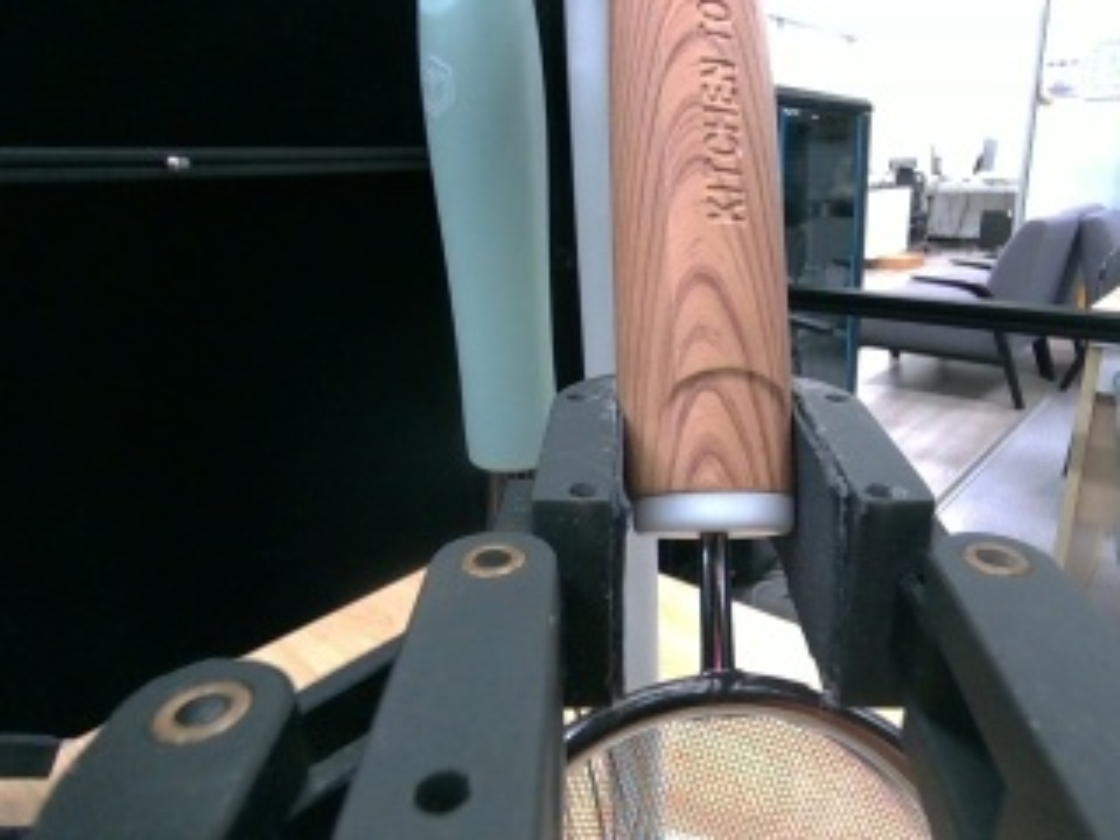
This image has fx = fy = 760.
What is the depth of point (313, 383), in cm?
125.8
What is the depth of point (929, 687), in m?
0.074
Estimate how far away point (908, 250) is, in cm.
523.3
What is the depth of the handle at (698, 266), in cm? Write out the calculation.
True size ≈ 2.2 cm
Edge pixels: (617, 269), (782, 264)
Size in the image = √((782 − 617)² + (269 − 264)²) = 165 px
Depth = focal length × true size / size in the image = 760 × 2.2 / 165 = 10.1 cm
